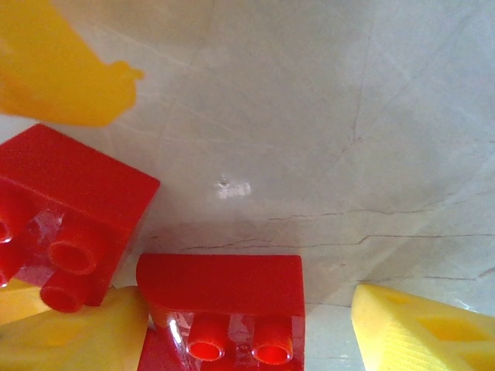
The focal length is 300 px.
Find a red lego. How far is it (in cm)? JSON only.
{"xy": [73, 205], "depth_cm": 5.9}
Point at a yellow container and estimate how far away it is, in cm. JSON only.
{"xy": [54, 80], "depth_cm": 6.4}
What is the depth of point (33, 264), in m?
0.066
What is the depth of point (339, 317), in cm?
9.8
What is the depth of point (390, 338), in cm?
7.0
